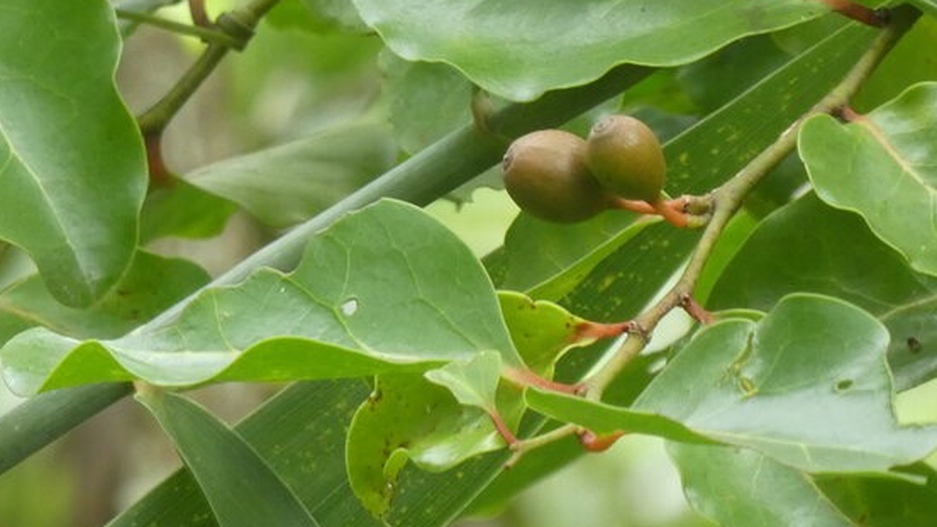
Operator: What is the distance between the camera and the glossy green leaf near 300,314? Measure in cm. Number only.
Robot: 36.5
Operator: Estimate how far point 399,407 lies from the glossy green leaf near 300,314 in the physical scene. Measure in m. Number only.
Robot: 0.022
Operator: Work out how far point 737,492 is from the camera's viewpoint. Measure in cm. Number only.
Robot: 35.3
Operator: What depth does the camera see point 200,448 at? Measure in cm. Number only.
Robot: 40.2
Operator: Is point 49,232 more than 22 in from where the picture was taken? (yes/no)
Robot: No
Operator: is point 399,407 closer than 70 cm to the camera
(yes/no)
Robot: Yes
